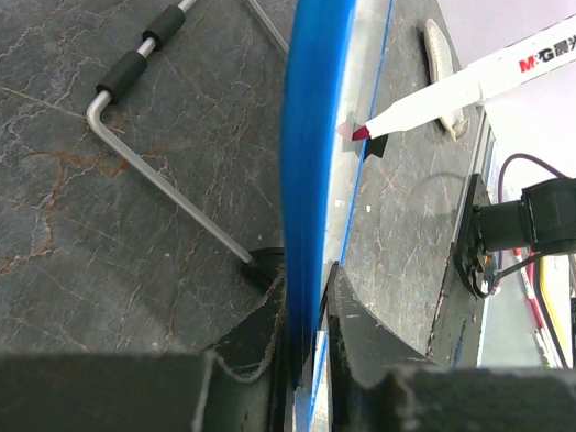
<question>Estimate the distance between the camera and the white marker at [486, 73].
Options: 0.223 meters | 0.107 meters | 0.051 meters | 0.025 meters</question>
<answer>0.107 meters</answer>
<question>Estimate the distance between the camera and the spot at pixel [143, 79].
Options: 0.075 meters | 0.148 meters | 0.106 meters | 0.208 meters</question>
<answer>0.208 meters</answer>
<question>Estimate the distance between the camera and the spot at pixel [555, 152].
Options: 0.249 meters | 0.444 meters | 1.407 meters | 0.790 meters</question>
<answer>0.790 meters</answer>
